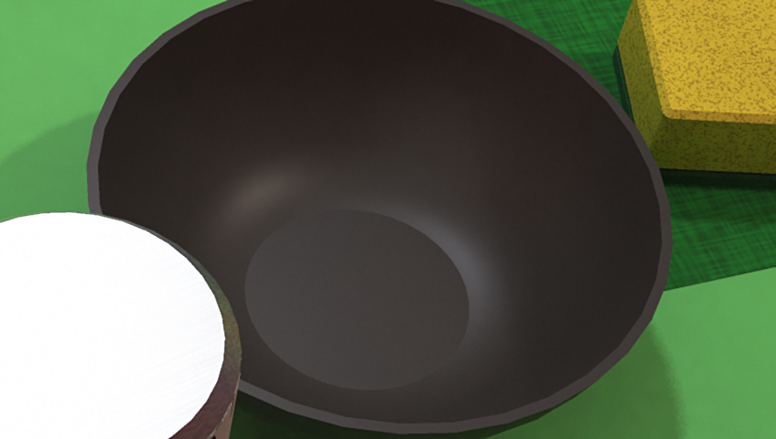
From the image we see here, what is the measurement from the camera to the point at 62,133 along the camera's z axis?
591 mm

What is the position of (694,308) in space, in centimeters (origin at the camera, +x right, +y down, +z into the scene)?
(9.2, 2.7, 58.6)

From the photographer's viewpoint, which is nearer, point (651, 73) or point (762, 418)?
point (762, 418)

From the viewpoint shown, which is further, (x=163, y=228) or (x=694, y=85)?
(x=694, y=85)

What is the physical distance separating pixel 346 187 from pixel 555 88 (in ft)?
0.229

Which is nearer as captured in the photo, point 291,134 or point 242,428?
point 242,428

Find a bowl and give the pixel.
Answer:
(392, 208)

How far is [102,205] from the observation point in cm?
50.9

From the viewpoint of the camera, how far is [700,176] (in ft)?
2.018

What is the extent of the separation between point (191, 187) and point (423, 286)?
0.240 ft

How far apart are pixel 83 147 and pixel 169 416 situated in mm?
204

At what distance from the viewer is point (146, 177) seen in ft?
1.794

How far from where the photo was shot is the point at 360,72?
0.587 m

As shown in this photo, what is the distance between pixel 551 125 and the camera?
0.576m

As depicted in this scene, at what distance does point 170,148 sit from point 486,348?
0.107m

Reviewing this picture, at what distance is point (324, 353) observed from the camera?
548 mm

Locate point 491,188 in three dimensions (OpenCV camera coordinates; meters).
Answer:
(0.031, -0.009, 0.584)

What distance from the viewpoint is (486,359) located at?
1.818ft
